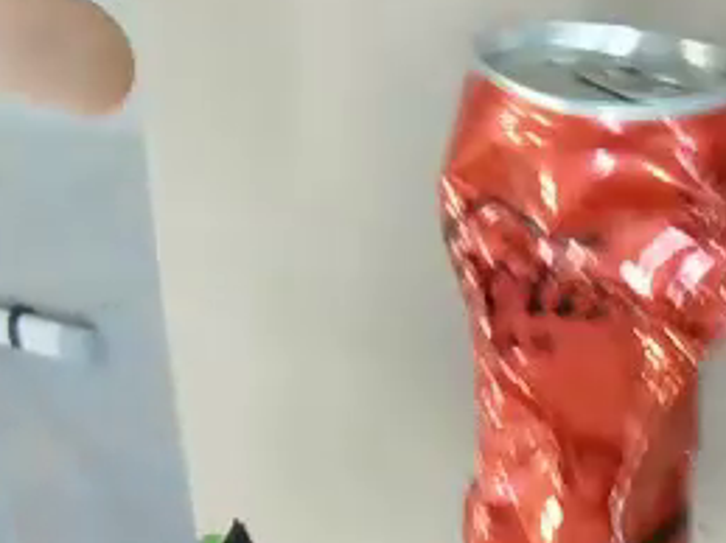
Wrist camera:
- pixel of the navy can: No navy can in view.
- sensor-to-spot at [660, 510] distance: 18.7cm.
